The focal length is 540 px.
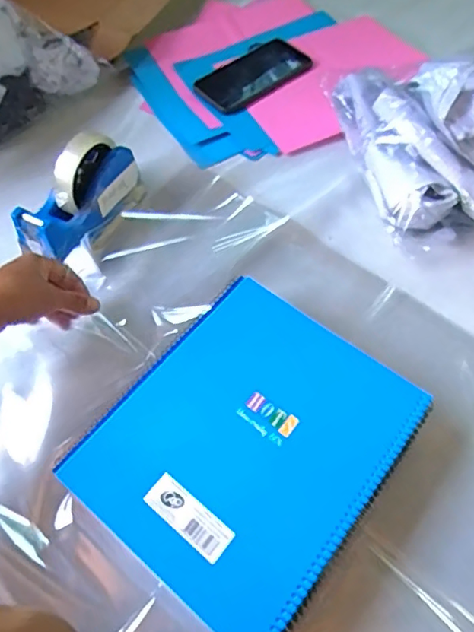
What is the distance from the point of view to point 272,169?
2.229 ft

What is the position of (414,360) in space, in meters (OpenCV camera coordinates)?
(0.182, 0.045, 0.565)

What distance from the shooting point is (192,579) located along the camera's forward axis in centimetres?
40.3

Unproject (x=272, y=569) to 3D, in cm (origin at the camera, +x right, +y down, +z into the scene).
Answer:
(2.6, 18.4, 40.4)

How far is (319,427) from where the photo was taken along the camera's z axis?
0.457 meters

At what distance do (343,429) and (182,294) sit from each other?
0.805ft

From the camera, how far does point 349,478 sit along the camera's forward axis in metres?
0.437

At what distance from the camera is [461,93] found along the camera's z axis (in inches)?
23.10

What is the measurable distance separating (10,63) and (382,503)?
2.093 ft

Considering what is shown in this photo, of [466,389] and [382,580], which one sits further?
[466,389]

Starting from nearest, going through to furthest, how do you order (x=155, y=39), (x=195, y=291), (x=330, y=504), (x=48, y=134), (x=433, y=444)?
(x=330, y=504)
(x=433, y=444)
(x=195, y=291)
(x=48, y=134)
(x=155, y=39)

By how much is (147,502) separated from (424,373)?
30.5 centimetres

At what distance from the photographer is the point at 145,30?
2.528 feet

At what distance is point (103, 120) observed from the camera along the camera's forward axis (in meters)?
0.720

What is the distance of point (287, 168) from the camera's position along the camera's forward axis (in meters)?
0.678

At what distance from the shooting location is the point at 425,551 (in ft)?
1.528

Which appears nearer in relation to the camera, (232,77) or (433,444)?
(433,444)

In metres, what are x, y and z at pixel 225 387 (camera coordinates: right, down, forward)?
(-0.010, 0.061, 0.468)

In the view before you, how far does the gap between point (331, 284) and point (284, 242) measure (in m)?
0.071

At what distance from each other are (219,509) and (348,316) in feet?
0.860

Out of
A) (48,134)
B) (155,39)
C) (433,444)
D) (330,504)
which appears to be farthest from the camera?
(155,39)

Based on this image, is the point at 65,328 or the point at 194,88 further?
the point at 194,88

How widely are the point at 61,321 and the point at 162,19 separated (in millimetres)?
521
